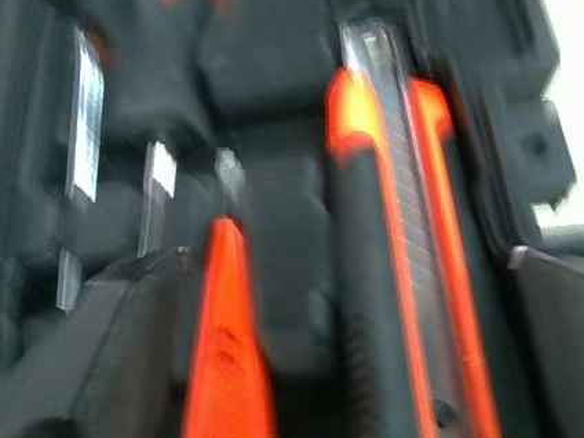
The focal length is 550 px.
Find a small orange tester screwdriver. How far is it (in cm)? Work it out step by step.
Location: (225, 401)
Edge pixels: (189, 382), (269, 382)
Span in pixels = 269 - 189 = 80 px
Physical span ≈ 1.6 cm
Depth = focal length * physical span / span in pixels = 550 * 1.6 / 80 = 11.0 cm
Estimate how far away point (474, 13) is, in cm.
13.2
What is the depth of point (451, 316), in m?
0.106
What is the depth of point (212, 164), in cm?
13.8
